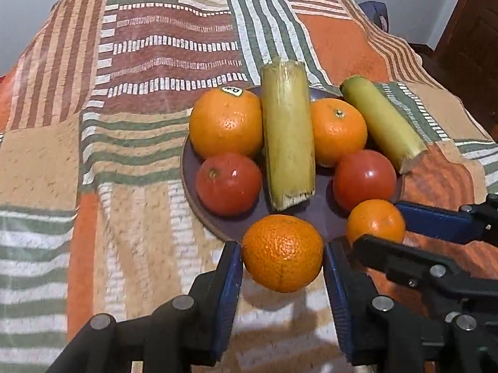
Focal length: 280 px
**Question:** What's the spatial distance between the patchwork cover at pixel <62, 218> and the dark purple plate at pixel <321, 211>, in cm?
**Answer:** About 22 cm.

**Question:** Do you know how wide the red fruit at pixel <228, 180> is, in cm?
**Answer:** Something like 4 cm.

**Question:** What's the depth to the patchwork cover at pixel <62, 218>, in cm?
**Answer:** It's roughly 18 cm from the lens.

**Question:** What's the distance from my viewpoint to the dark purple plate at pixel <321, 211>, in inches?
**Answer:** It's 9 in away.

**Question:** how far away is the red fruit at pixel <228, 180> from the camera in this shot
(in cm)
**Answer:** It's roughly 19 cm from the lens.

